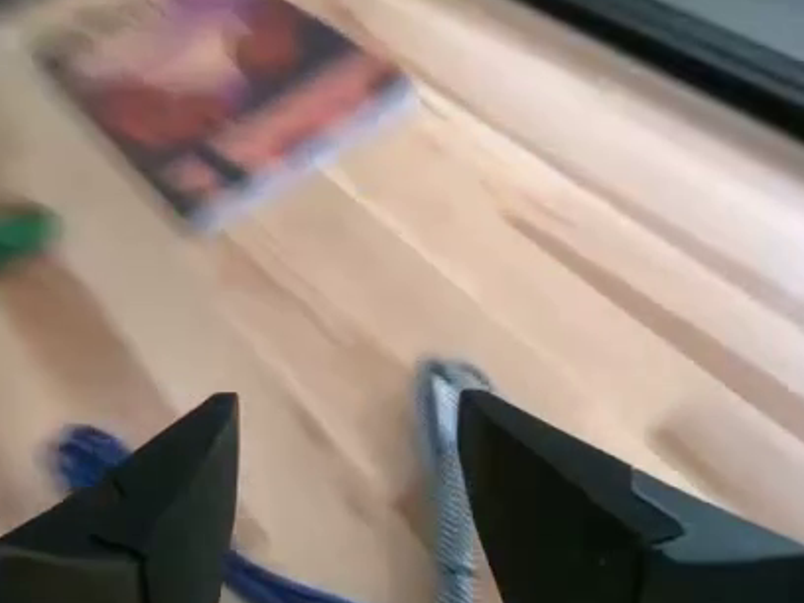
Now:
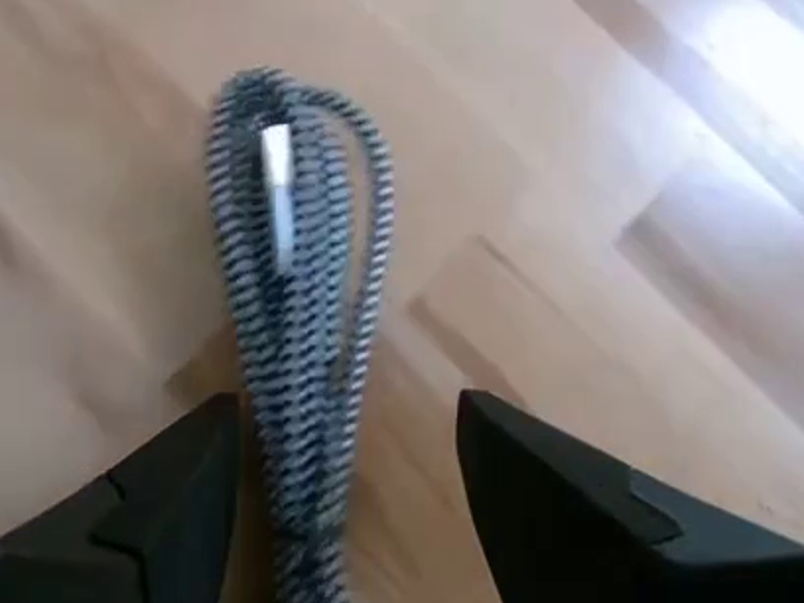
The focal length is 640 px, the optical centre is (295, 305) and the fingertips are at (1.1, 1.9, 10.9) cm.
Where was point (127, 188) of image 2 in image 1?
[371, 407]
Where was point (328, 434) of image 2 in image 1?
[461, 512]
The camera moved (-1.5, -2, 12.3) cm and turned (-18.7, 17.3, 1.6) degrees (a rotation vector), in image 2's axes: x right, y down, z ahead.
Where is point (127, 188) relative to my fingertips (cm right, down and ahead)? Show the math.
Match in image 1: (371, 407)
Lens distortion: small
Without the rotation = (371, 407) rotated by (18.7, -17.3, -1.6) degrees = (174, 195)
Shift in x = 174 - 127 = 47 px
Pixels from centre = 174 - 295 = -121 px
Depth = (focal length * move right - pixels from centre * move ahead) / shift = (640 * (-1.5) - (-121) * 12.3) / 47 = (-960 - (-1488.3)) / 47 = 528.3 / 47 = 11.2 cm
Right of the camera = (x - centre x) * depth / focal length = (127 - 295) * 11.2 / 640 = -2.9 cm
Down from the camera = (y - centre y) * depth / focal length = (188 - 305) * 11.2 / 640 = -2.0 cm
From the fingertips = (right, down, depth) - fingertips = (-2.9, -2.0, 11.2) - (1.1, 1.9, 10.9) = (-4.0, -3.9, 0.3) cm
Between the fingers? no
